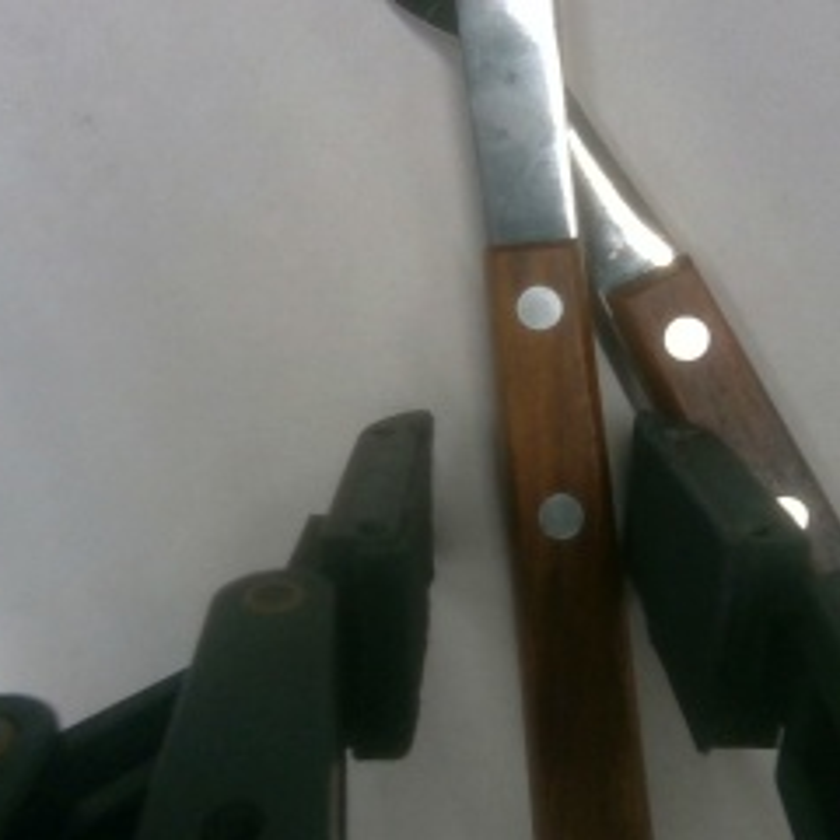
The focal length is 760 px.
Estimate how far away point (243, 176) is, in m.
0.116
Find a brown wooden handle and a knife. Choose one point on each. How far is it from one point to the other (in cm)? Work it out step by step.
Brown wooden handle: pixel (586, 768), depth ≈ 8.8 cm
Knife: pixel (680, 358), depth ≈ 9.8 cm
Difference in the image plane ≈ 5.0 cm
Depth difference = 9.8 − 8.8 = 1.0 cm
Straight-line distance = √(difference in the image plane² + depth difference²) = √(5.0² + 1.0²) = 5.1 cm
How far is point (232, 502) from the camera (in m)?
0.115
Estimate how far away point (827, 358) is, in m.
0.109
